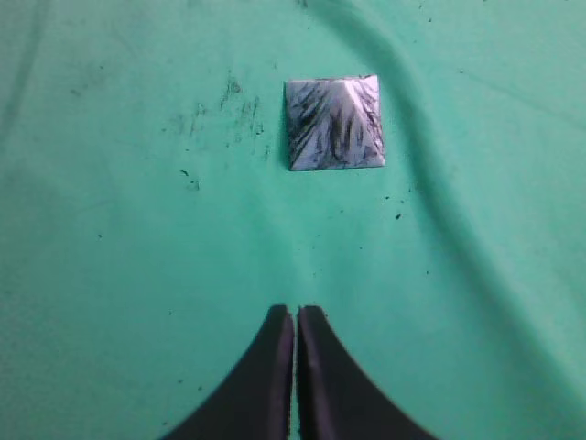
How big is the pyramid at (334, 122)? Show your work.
Actual size ≈ 5.9 cm
Edge pixels: (288, 126), (380, 120)
Apparent size = sqrt((380 - 288)^2 + (126 - 120)^2) = 92 px
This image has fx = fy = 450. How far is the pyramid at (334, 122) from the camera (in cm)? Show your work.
Depth = focal length * actual size / apparent size = 450 * 5.9 / 92 = 28.9 cm
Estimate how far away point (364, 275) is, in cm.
27.0
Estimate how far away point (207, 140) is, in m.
0.287
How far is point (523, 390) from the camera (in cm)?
26.1
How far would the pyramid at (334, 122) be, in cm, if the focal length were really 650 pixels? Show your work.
Depth = focal length * actual size / apparent size = 650 * 5.9 / 92 = 41.7 cm
